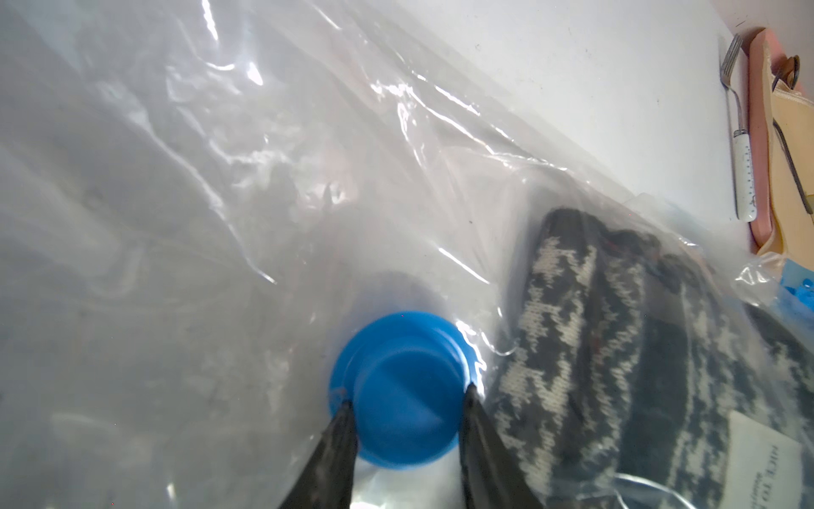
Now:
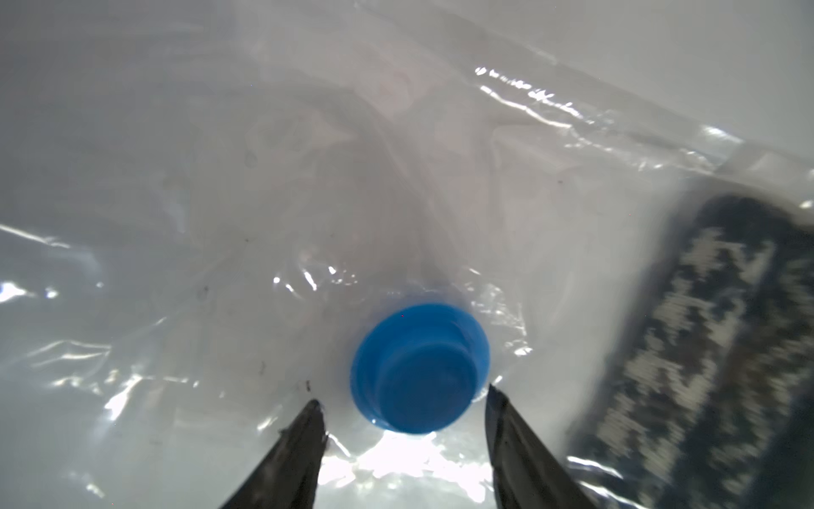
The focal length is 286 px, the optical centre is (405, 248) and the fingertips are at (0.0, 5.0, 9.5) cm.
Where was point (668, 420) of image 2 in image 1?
[540, 428]
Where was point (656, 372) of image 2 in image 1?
[524, 382]
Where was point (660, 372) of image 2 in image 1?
[528, 381]
